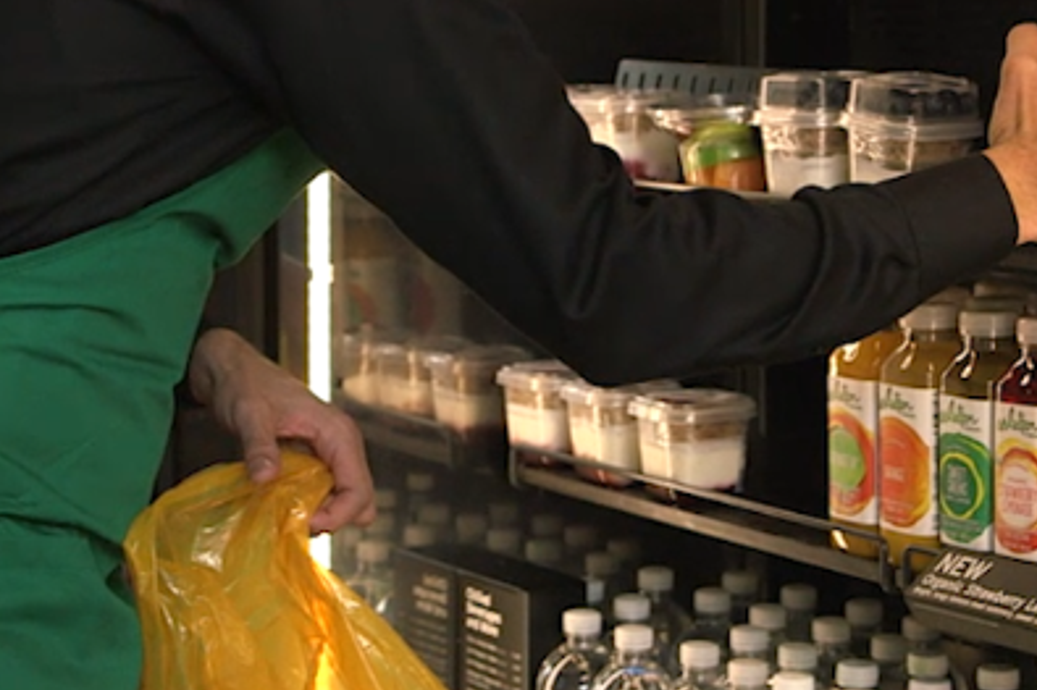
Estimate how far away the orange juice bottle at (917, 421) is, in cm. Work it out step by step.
Opposite edges: (928, 300), (898, 546)
Physical size ≈ 23.8 cm
Size in pixels = √((928 − 898)² + (546 − 300)²) = 248 px
Focal length ≈ 2500 px
Distance from the camera = focal length × physical size ÷ size in pixels = 2500 × 23.8 ÷ 248 = 239.9 cm
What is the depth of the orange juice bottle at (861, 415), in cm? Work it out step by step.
Opposite edges: (874, 333), (848, 526)
Physical size ≈ 19.3 cm
Size in pixels = √((874 − 848)² + (526 − 333)²) = 195 px
Distance from the camera = focal length × physical size ÷ size in pixels = 2500 × 19.3 ÷ 195 = 247.4 cm
